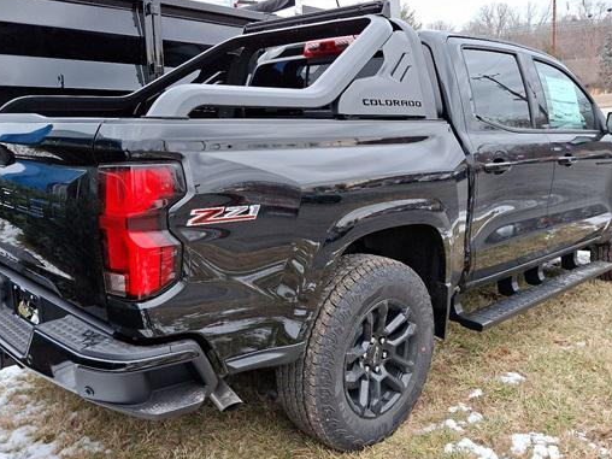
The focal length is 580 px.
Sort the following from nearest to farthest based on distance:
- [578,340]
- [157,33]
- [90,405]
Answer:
[90,405] → [578,340] → [157,33]

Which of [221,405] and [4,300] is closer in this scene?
[221,405]

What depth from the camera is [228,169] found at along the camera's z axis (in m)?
2.04

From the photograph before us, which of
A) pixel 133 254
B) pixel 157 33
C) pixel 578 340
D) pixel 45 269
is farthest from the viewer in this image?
pixel 157 33

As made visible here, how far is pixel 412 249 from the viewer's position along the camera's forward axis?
10.2ft

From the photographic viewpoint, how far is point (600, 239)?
15.1 ft

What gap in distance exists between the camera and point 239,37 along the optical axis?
3.73 metres

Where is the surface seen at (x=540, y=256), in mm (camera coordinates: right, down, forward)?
(1571, 178, 3906)

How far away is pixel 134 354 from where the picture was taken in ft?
6.21

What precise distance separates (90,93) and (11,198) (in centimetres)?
430

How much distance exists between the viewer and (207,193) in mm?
1975

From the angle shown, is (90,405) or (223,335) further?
(90,405)

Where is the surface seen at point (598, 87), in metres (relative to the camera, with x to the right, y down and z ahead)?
(19.34, -9.41, 38.77)

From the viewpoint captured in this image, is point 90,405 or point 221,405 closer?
point 221,405

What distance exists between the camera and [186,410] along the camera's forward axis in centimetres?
200

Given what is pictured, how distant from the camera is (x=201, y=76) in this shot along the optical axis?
422 centimetres

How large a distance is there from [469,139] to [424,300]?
923 millimetres

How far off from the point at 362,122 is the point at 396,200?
0.39m

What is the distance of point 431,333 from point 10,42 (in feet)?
15.7

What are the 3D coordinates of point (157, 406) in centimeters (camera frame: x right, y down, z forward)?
(-51, 61, 197)

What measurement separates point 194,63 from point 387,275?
2.09 metres

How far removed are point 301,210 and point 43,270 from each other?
1086mm

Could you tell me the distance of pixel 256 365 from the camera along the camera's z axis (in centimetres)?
221
